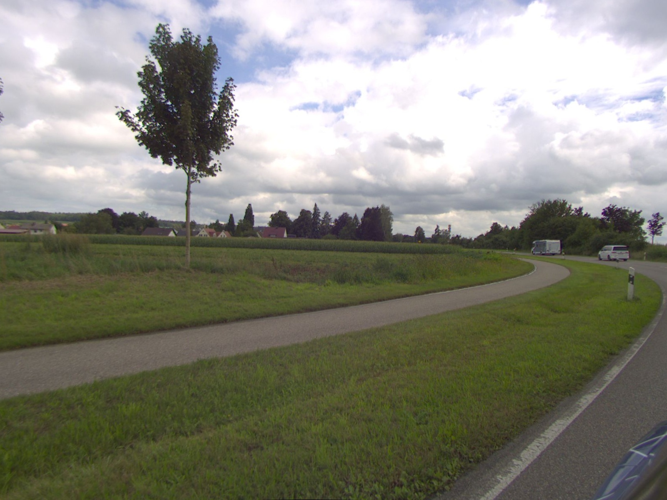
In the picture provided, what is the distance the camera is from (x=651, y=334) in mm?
7730

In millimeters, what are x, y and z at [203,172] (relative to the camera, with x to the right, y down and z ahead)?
(-4055, -2334, 12657)

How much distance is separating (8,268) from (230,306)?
225 inches

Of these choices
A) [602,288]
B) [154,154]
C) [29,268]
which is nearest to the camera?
[29,268]

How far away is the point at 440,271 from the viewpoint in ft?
64.7

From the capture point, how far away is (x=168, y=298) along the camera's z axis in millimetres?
9446

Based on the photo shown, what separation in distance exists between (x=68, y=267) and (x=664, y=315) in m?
15.0

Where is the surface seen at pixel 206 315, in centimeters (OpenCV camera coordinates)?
(-270, 133, 868)

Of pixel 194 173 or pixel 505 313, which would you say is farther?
pixel 194 173

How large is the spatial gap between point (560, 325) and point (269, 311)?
6175 mm

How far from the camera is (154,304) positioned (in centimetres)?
887

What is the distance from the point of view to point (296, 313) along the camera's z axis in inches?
387

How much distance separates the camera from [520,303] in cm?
1205

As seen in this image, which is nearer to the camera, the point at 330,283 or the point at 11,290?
the point at 11,290

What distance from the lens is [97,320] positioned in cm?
740

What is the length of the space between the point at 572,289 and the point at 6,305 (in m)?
17.5

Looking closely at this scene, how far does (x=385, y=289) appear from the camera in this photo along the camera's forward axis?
1420cm

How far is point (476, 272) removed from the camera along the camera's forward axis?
76.1 ft

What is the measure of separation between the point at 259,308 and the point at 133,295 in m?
2.94

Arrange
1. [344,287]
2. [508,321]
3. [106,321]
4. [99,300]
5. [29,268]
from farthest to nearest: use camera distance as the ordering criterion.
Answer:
[344,287] → [29,268] → [508,321] → [99,300] → [106,321]

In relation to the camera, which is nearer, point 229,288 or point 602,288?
point 229,288

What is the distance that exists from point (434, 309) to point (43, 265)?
1041 cm

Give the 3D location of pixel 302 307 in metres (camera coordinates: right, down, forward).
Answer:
(-0.78, 1.39, 10.45)
